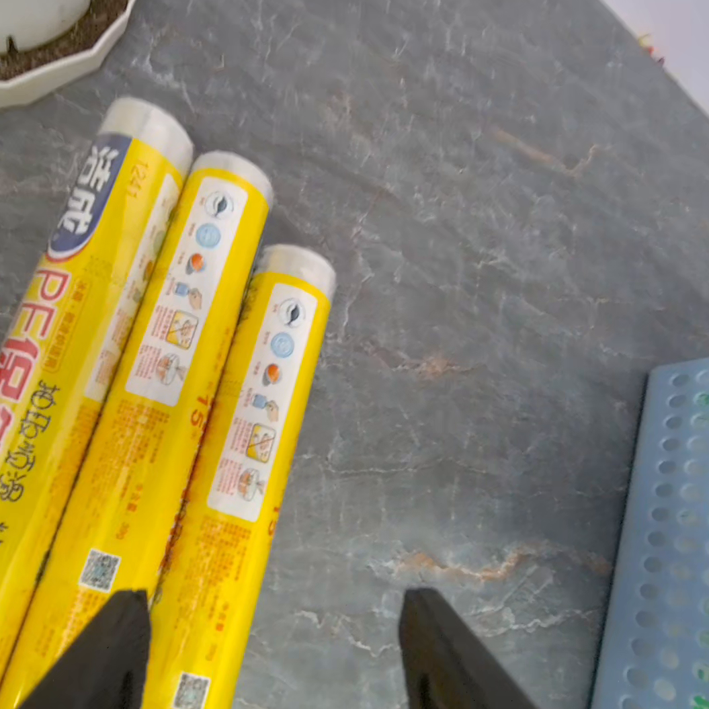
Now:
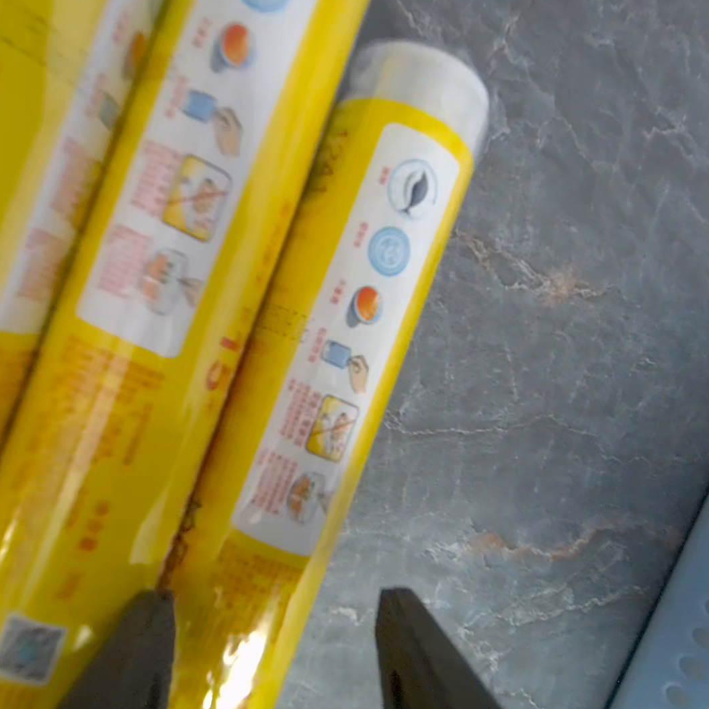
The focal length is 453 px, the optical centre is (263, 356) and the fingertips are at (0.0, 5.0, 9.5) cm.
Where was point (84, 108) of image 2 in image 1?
[126, 295]
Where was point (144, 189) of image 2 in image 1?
[156, 327]
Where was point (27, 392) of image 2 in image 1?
[96, 430]
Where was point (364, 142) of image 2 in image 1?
[264, 293]
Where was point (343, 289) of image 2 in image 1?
[259, 366]
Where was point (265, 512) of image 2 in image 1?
[226, 494]
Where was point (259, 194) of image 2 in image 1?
[212, 325]
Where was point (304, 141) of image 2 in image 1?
[234, 299]
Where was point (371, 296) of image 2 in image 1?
[275, 368]
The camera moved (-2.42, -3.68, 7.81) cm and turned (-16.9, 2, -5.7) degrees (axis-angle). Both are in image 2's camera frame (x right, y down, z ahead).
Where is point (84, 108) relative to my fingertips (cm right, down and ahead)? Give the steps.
Match in image 1: (126, 295)
Lens distortion: small, but non-square pixels can throw off triangulation
Depth ≈ 7.7 cm
Right of the camera ≈ -3.1 cm
Down from the camera ≈ -4.0 cm
From the fingertips = (right, down, depth) − fingertips = (-3.1, -4.0, 7.7) − (0.0, 5.0, 9.5) = (-3.1, -9.0, -1.8) cm
Between the fingers? no
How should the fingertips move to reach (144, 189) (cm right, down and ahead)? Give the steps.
Match in image 1: (156, 327)
Lens distortion: small, but non-square pixels can throw off triangulation
Depth ≈ 8.0 cm
Right of the camera ≈ -2.1 cm
Down from the camera ≈ -2.8 cm
From the fingertips = (right, down, depth) − fingertips = (-2.1, -2.8, 8.0) − (0.0, 5.0, 9.5) = (-2.1, -7.8, -1.5) cm
Between the fingers? no
